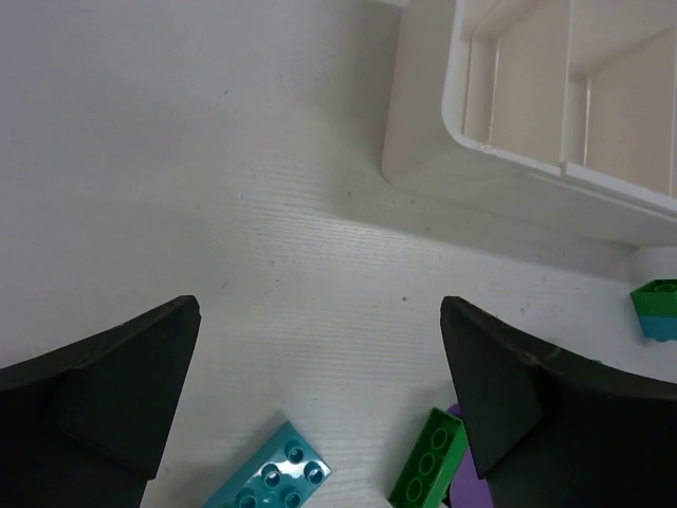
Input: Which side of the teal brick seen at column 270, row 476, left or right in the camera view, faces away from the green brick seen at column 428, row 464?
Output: left
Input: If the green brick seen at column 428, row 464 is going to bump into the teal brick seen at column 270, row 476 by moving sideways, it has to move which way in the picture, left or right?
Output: left
